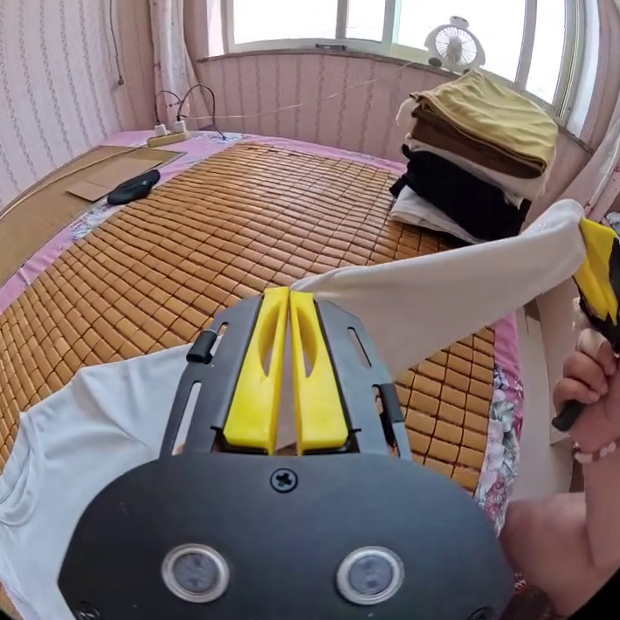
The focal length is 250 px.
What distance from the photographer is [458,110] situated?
0.32m

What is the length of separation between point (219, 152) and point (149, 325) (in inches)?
30.25

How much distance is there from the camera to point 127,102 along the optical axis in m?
1.01

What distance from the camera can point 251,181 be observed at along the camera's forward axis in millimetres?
625

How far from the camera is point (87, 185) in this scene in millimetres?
624

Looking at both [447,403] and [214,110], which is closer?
[447,403]

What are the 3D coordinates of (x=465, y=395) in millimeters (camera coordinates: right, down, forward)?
(230, 129, 316)

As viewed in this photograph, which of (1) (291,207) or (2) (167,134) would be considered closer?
(1) (291,207)

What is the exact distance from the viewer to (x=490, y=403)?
1.015 ft

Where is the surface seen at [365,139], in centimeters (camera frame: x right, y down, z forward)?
(35.3, -101.3, 123.6)

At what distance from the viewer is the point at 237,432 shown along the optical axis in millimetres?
63

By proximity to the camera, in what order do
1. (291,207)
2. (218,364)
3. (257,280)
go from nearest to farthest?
(218,364) < (257,280) < (291,207)

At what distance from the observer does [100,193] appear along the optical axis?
58.0 cm

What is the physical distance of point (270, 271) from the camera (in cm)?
42.3

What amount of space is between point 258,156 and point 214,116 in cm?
128.5

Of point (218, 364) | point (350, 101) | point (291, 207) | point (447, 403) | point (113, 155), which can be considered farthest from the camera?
point (350, 101)

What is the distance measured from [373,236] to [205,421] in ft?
1.66

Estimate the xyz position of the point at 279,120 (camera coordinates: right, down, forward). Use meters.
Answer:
(-0.184, -1.251, 1.321)

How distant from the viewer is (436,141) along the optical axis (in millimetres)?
361

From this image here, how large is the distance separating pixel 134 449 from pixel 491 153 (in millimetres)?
694

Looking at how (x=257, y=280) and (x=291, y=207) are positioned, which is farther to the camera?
(x=291, y=207)

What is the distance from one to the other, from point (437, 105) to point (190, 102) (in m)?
1.90

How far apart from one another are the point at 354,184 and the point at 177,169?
59.7cm
